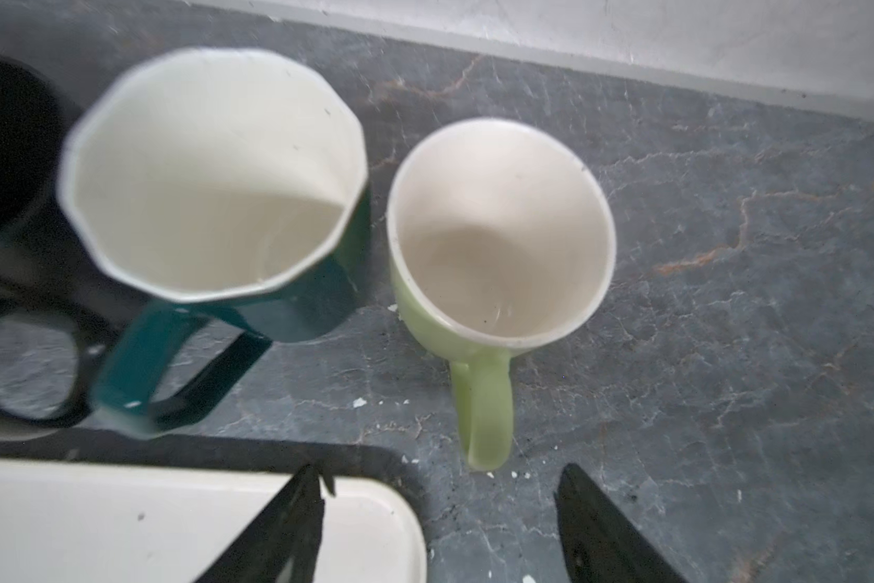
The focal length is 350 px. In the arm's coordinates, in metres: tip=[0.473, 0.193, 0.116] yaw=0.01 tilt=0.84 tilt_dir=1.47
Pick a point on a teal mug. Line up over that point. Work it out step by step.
Teal mug: pixel (174, 132)
Spot straight below the gripper: (414, 451)
Gap right in the image ≈ -0.090 m
Gap up in the image ≈ 0.099 m
Image right, in the arm's axes = (cos(yaw), sin(yaw)) = (cos(0.01), sin(0.01)) = (1.000, 0.010)
Image up, in the arm's axes = (-sin(yaw), cos(yaw)) = (-0.010, 1.000)
Move = gap right × image right + gap up × image up = -0.090 × (1.000, 0.010) + 0.099 × (-0.010, 1.000) = (-0.091, 0.098) m
New position = tip + move = (0.473, 0.193) + (-0.091, 0.098) = (0.382, 0.291) m
Distance to move = √((-0.091)² + 0.098²) = 0.134 m
Already lined up (within 0.02 m)? 0.134 ≥ 0.02, so no
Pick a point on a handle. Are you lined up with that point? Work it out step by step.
Handle: pixel (163, 326)
Spot straight below the gripper: (414, 451)
Gap right in the image ≈ -0.080 m
Gap up in the image ≈ 0.038 m
Image right, in the arm's axes = (cos(yaw), sin(yaw)) = (cos(0.01), sin(0.01)) = (1.000, 0.010)
Image up, in the arm's axes = (-sin(yaw), cos(yaw)) = (-0.010, 1.000)
Move = gap right × image right + gap up × image up = -0.080 × (1.000, 0.010) + 0.038 × (-0.010, 1.000) = (-0.080, 0.037) m
New position = tip + move = (0.473, 0.193) + (-0.080, 0.037) = (0.393, 0.230) m
Distance to move = √((-0.080)² + 0.037²) = 0.088 m
Lined up (within 0.02 m)? 0.088 ≥ 0.02, so no
